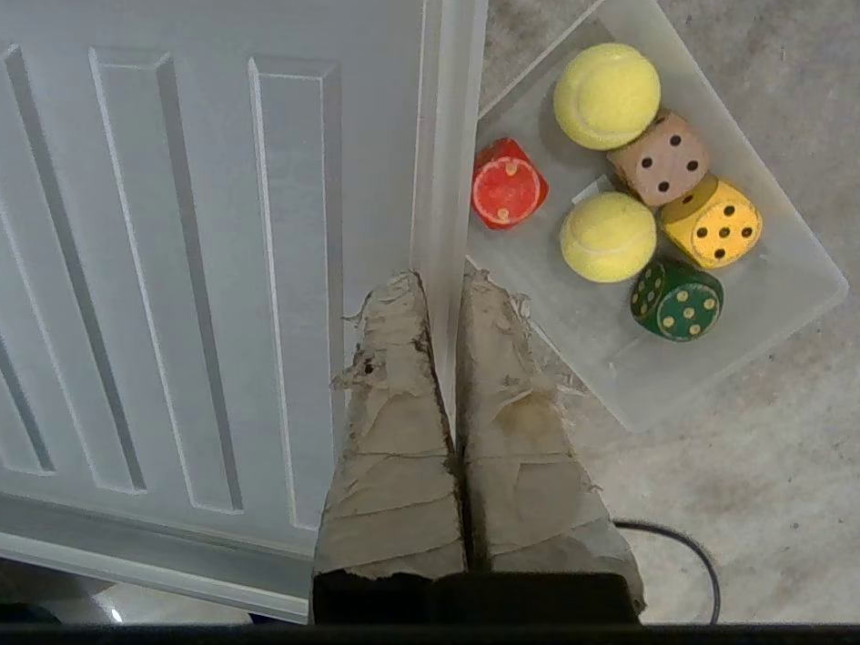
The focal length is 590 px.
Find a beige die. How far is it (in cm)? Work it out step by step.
Pixel: (659, 157)
Endpoints: (644, 133), (687, 193)
Apparent span = sqrt((687 - 644)**2 + (193 - 133)**2) = 74 px
Real span ~ 5.1 cm
Depth = focal length * real span / apparent span = 590 * 5.1 / 74 = 40.7 cm
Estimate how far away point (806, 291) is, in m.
0.404
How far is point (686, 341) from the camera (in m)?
0.461
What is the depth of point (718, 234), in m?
0.405
